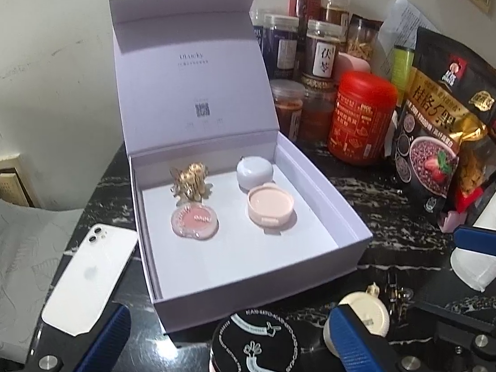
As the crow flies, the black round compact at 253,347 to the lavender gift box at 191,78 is 34.6 cm.
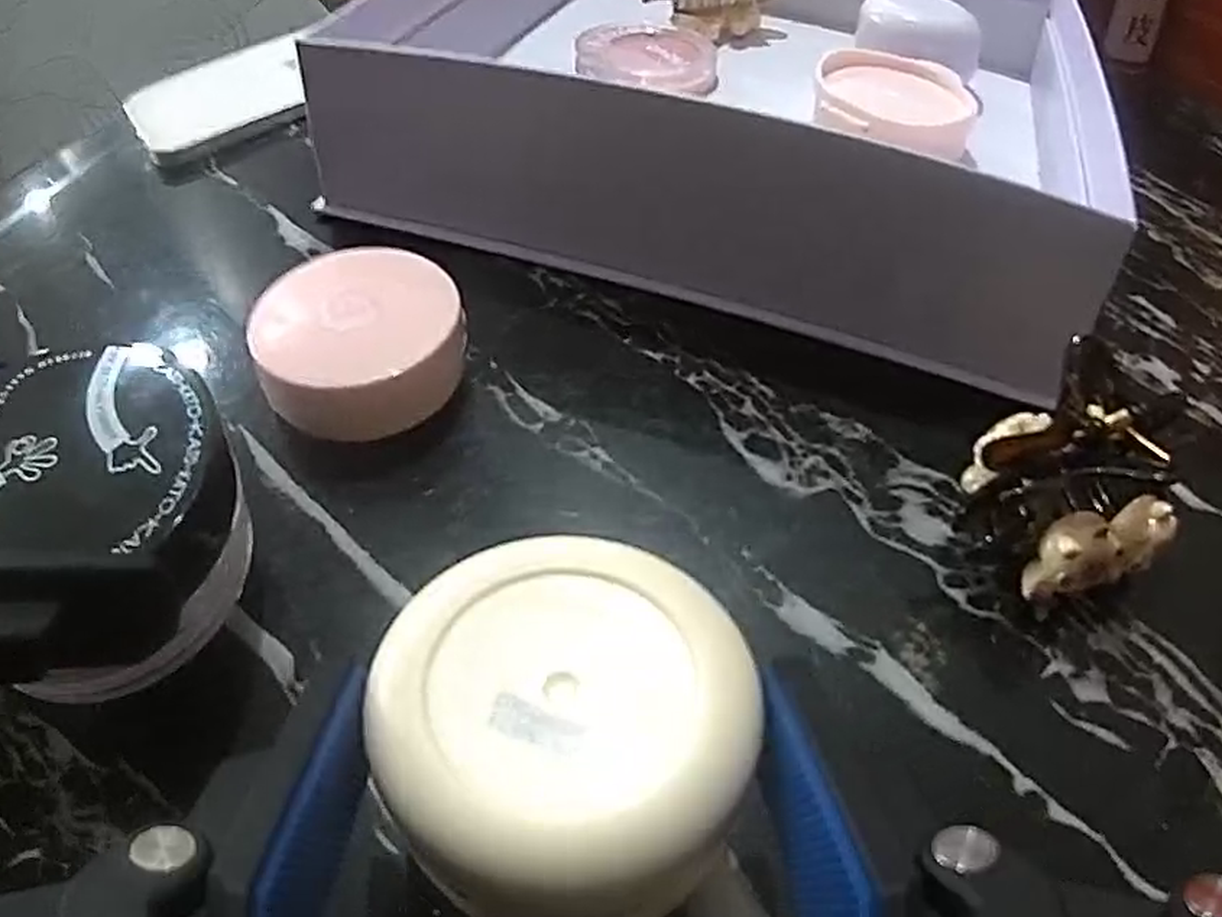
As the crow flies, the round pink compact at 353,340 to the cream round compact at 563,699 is 11.1 cm.
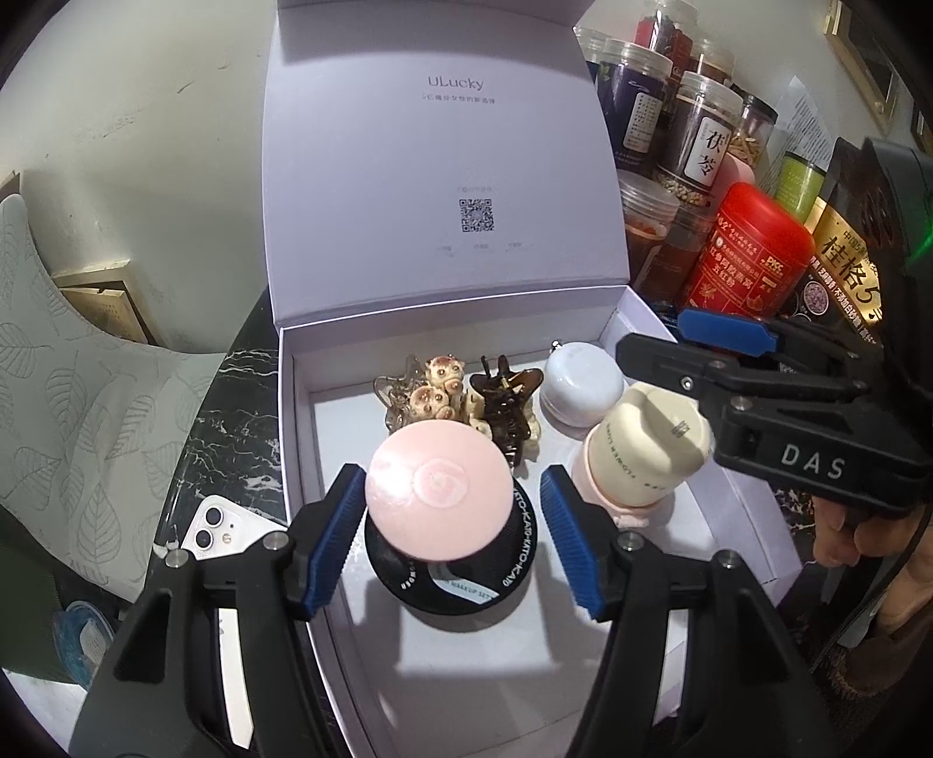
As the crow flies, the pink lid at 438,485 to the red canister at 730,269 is 29.5 cm.
